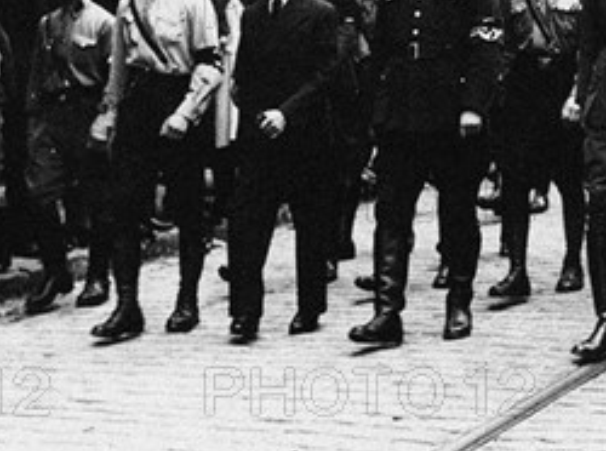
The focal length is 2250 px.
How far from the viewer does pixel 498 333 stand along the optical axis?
34.0 feet

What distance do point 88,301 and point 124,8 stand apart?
183 cm

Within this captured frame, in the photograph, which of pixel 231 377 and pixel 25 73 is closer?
pixel 231 377

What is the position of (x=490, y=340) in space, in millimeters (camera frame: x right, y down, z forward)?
(849, 521, 10164)

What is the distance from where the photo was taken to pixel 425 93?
10.1 m

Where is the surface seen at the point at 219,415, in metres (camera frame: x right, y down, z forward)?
(-0.32, 0.72, 8.61)

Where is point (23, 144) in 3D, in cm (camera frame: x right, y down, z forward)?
(-152, -44, 1233)

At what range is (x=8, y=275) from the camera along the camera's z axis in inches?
480

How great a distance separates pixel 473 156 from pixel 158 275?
3.18 meters

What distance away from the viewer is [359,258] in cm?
1328

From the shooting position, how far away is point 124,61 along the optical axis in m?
10.4

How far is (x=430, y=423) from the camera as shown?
835 cm

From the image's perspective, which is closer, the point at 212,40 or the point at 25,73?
the point at 212,40

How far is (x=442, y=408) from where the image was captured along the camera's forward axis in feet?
28.3

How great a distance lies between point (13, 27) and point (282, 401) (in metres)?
4.14

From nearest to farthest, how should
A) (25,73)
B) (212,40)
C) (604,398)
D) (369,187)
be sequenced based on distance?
(604,398) < (212,40) < (25,73) < (369,187)

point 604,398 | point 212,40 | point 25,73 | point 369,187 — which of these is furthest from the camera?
point 369,187

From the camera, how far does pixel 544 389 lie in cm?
892

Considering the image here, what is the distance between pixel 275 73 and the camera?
1019 cm

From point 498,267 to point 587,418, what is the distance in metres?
4.34

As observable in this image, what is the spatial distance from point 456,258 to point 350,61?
1217 mm

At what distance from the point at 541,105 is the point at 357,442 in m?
4.14

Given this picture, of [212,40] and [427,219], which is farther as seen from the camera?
[427,219]
